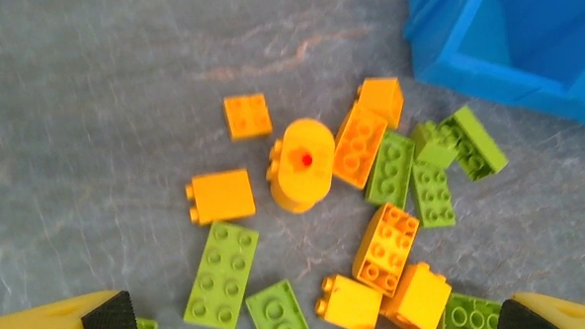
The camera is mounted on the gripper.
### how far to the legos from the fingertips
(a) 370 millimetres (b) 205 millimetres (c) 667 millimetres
b

